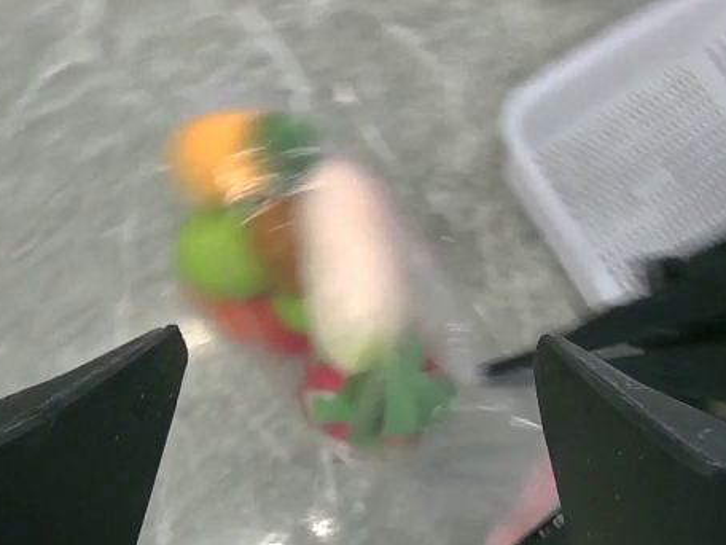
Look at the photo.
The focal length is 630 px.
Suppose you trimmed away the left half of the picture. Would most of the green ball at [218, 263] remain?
No

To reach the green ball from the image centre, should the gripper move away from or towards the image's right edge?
Away from

